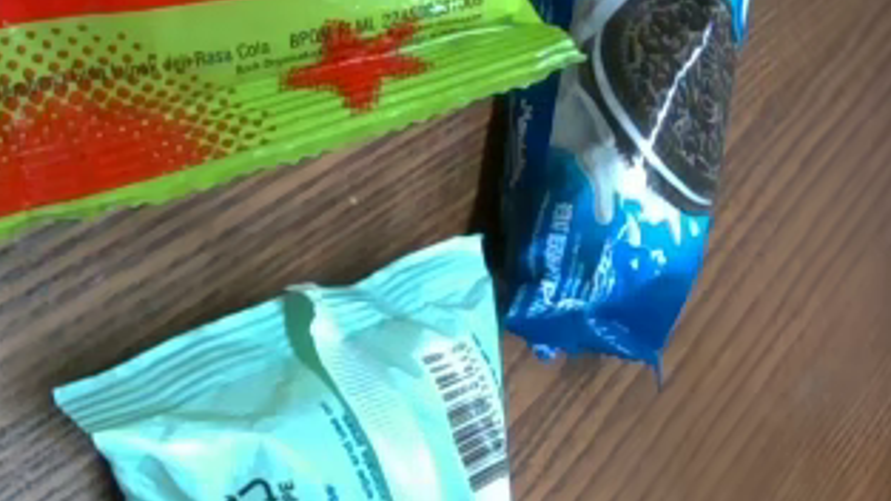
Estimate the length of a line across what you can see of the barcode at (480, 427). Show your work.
Actual size ≈ 2.4 cm
Opposite edges: (449, 347), (500, 477)
Size in pixels = sqrt((500 - 449)^2 + (477 - 347)^2) = 140 px
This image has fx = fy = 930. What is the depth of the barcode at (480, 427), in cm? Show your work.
Depth = focal length * actual size / size in pixels = 930 * 2.4 / 140 = 15.9 cm
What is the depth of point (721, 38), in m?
0.189
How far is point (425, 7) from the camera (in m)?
0.125
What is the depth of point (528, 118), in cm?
19.7
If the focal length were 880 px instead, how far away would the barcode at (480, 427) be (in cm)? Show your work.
Depth = focal length * actual size / size in pixels = 880 * 2.4 / 140 = 15.1 cm
